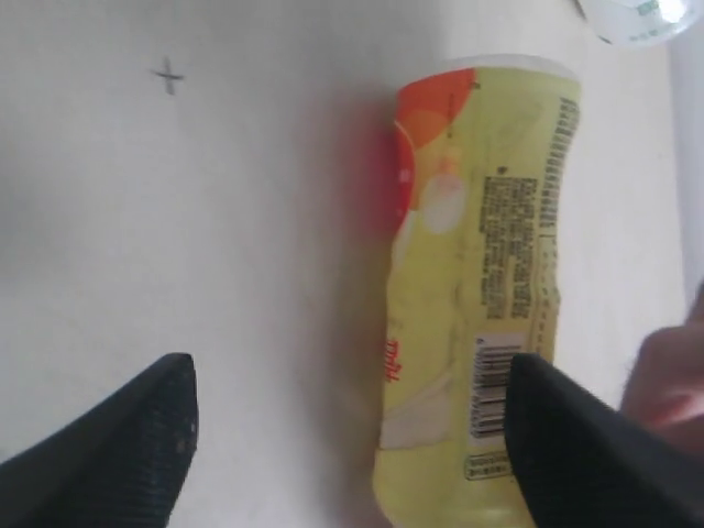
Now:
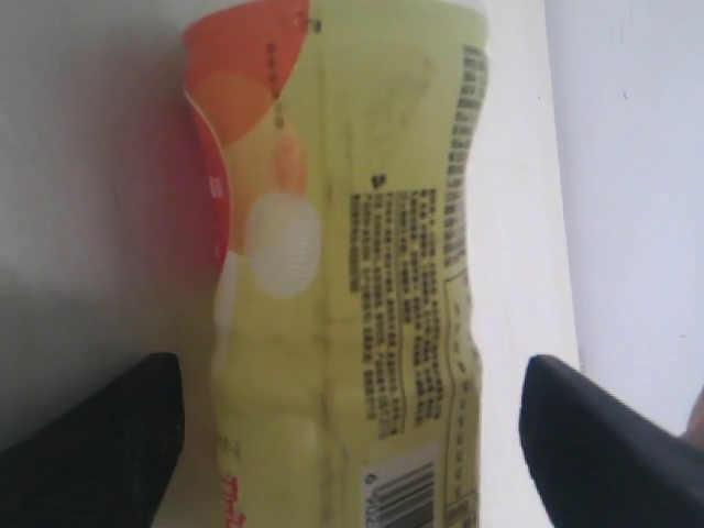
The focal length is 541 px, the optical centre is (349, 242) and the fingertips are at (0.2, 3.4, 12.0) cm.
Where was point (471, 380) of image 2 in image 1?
[550, 301]
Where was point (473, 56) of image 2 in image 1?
[567, 104]
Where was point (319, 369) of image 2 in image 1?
[456, 273]
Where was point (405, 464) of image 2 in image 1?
[502, 340]
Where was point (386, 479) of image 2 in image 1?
[489, 344]
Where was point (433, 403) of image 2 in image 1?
[524, 306]
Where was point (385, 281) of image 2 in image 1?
[500, 228]
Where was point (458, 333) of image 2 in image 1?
[544, 271]
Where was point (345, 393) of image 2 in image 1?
[469, 288]
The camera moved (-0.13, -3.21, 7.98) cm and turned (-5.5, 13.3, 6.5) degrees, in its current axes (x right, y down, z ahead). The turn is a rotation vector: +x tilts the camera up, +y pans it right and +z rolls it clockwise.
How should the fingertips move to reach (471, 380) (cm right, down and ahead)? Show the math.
In image 1: (550, 301)
Lens distortion: small
Without the rotation = (550, 301) rotated by (5.5, -13.3, -6.5) degrees = (418, 232)
Shift in y = 232 - 380 = -148 px
Pixels from centre = 232 - 242 = -10 px
Depth = (focal length * move down - pixels from centre * move ahead) / shift = (541 * (-3.21) - (-10) * 7.98) / (-148) = (-1736.61 - (-79.8)) / (-148) = -1656.81 / (-148) = 11.2 cm
Right of the camera = (x - centre x) * depth / focal length = (471 - 349) * 11.2 / 541 = 2.5 cm
Down from the camera = (y - centre y) * depth / focal length = (380 - 242) * 11.2 / 541 = 2.9 cm
From the fingertips = (right, down, depth) - fingertips = (2.5, 2.9, 11.2) - (0.2, 3.4, 12.0) = (2.3, -0.5, -0.8) cm
Between the fingers? maybe
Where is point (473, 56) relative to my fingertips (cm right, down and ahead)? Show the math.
In image 1: (567, 104)
Lens distortion: small
Without the rotation = (567, 104) rotated by (5.5, -13.3, -6.5) degrees = (417, 41)
Shift in x = 417 - 473 = -56 px
Pixels from centre = 417 - 349 = 68 px
Depth = (focal length * move right - pixels from centre * move ahead) / shift = (541 * (-0.13) - 68 * 7.98) / (-56) = (-70.33 - 542.64) / (-56) = -612.97 / (-56) = 10.9 cm
Right of the camera = (x - centre x) * depth / focal length = (473 - 349) * 10.9 / 541 = 2.5 cm
Down from the camera = (y - centre y) * depth / focal length = (56 - 242) * 10.9 / 541 = -3.7 cm
From the fingertips = (right, down, depth) - fingertips = (2.5, -3.7, 10.9) - (0.2, 3.4, 12.0) = (2.3, -7.1, -1.1) cm
Between the fingers? no
